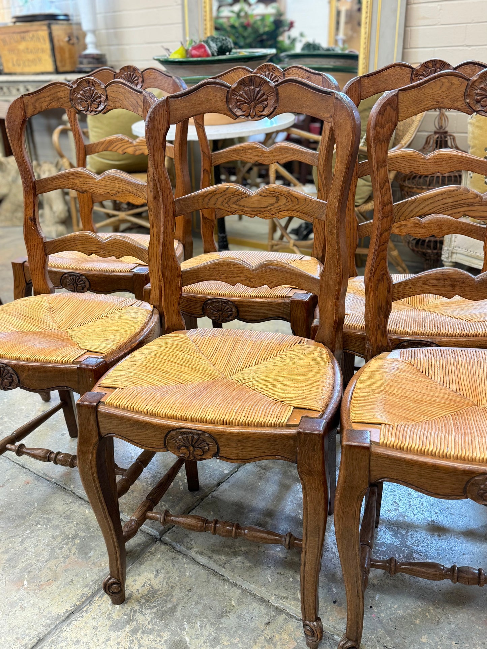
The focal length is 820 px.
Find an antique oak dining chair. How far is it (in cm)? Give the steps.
Location: (241, 294)
Edges: (247, 322), (271, 63)
Span in the image = sqrt((271 - 247)^2 + (322 - 63)^2) = 260 px
Actual span ≈ 67.2 cm
Distance from the camera = focal length * actual span / span in the image = 820 * 67.2 / 260 = 211.9 cm
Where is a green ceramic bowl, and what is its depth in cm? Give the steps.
Location: (213, 64)
Edges: (165, 69), (273, 55)
Span in the image = sqrt((273 - 165)^2 + (69 - 55)^2) = 109 px
Actual span ≈ 42.5 cm
Distance from the camera = focal length * actual span / span in the image = 820 * 42.5 / 109 = 319.7 cm
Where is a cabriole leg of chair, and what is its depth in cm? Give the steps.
Location: (102, 491)
Edges: (85, 394), (120, 602)
Span in the image = sqrt((120 - 85)^2 + (602 - 394)^2) = 211 px
Actual span ≈ 43.5 cm
Distance from the camera = focal length * actual span / span in the image = 820 * 43.5 / 211 = 169.1 cm
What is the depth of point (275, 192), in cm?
174.2
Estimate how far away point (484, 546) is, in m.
1.878
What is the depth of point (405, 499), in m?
2.040
